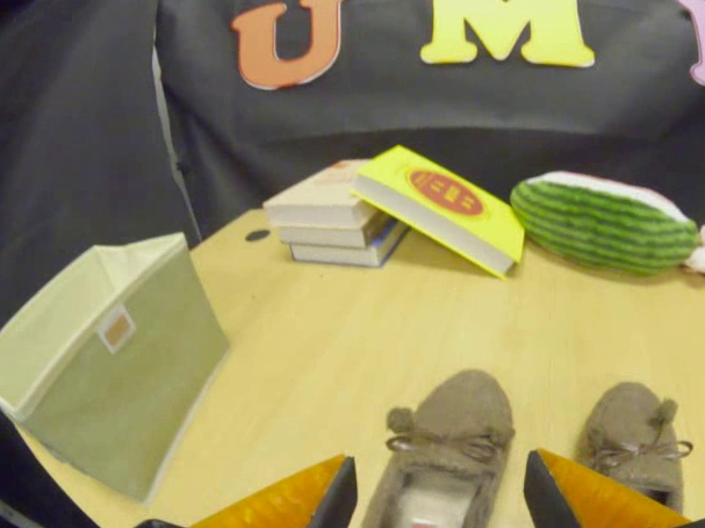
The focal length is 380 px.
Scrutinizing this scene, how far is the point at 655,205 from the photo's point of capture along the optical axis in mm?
389

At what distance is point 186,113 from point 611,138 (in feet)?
3.522

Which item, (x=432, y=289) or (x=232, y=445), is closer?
(x=232, y=445)

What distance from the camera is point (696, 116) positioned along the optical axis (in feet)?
1.519

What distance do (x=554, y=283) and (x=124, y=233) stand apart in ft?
3.541

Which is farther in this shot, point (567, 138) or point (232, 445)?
point (567, 138)

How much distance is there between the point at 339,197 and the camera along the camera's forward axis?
0.569 metres

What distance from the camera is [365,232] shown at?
0.567 m

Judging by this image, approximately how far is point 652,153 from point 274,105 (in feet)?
2.753

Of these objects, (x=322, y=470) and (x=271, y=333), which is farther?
(x=271, y=333)

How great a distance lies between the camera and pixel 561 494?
8.6 centimetres

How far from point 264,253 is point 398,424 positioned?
21.87 inches

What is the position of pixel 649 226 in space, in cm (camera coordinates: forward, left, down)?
(39.5, -38.7, -7.4)

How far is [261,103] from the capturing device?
858 mm

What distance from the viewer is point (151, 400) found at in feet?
1.061

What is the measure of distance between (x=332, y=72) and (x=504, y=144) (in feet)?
1.367

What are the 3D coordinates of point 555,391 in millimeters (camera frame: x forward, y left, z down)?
(294, -184, 133)

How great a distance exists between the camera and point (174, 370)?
0.365 m

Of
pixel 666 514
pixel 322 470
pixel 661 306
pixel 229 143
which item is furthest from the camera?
pixel 229 143

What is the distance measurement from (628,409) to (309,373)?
1.034 feet

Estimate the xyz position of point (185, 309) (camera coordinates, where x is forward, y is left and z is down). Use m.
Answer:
(0.394, 0.188, 0.050)

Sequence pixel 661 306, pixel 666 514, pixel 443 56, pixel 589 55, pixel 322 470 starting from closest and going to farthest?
1. pixel 666 514
2. pixel 322 470
3. pixel 661 306
4. pixel 589 55
5. pixel 443 56

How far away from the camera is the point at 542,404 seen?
284 millimetres
